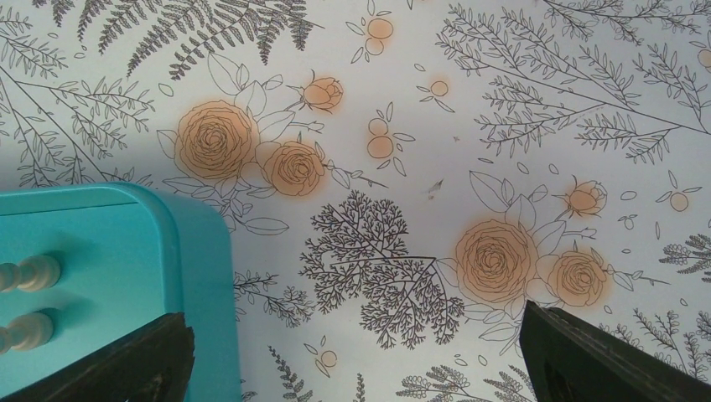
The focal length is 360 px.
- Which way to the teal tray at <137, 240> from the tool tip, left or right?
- It's left for the teal tray at <137, 240>.
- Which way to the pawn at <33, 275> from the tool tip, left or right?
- It's left for the pawn at <33, 275>.
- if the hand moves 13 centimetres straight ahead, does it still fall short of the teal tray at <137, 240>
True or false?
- False.
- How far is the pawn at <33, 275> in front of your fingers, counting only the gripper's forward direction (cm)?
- Around 4.9 centimetres forward.
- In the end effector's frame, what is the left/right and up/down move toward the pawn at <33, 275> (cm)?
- Move the gripper 14.2 centimetres left and 2.2 centimetres down.
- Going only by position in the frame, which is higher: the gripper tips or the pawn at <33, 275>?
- The pawn at <33, 275> is higher in the frame.
